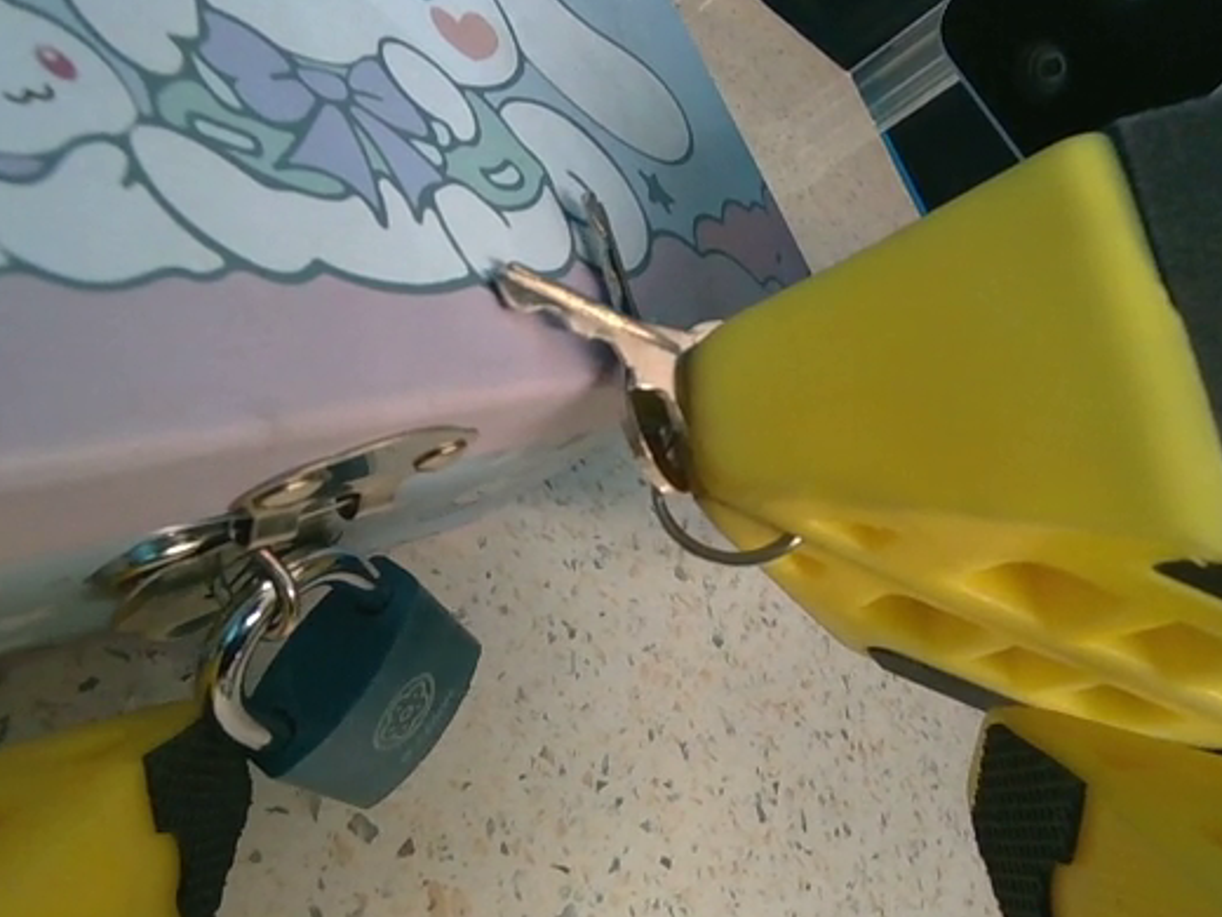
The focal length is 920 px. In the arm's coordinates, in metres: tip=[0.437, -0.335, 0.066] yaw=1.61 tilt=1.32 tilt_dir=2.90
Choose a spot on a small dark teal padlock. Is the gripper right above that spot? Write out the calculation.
Small dark teal padlock: pixel (351, 678)
Going straight down, the gripper lands at: (602, 753)
Error right in the picture ≈ -0.021 m
Error up in the picture ≈ 0.006 m
Picture right, in the arm's axes = (cos(yaw), sin(yaw)) = (cos(1.61), sin(1.61)) = (-0.039, 0.999)
Picture up, in the arm's axes = (-sin(yaw), cos(yaw)) = (-0.999, -0.039)
Move = error right * picture right + error up * picture up = -0.021 * (-0.039, 0.999) + 0.006 * (-0.999, -0.039) = (-0.005, -0.021) m
New position = tip + move = (0.437, -0.335) + (-0.005, -0.021) = (0.432, -0.356) m
Distance to move = sqrt((-0.005)^2 + (-0.021)^2) = 0.022 m
Lined up (within 0.02 m)? 0.022 >= 0.02, so no
